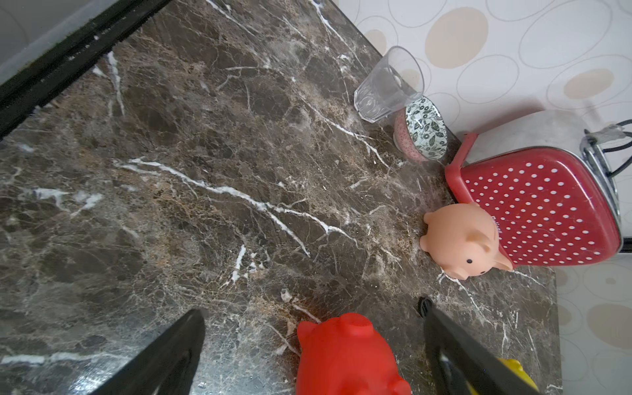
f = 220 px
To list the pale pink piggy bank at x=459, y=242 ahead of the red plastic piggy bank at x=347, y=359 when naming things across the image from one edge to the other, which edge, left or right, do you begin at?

Right.

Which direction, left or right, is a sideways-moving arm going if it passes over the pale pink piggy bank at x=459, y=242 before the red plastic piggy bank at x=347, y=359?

Left.

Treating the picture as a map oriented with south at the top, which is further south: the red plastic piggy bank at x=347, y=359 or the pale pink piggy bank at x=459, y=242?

The pale pink piggy bank.

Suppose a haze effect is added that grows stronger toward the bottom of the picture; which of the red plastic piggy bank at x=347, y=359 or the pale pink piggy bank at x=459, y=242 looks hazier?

The red plastic piggy bank.

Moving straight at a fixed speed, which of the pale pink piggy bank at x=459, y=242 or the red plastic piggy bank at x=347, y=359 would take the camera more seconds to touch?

The pale pink piggy bank.

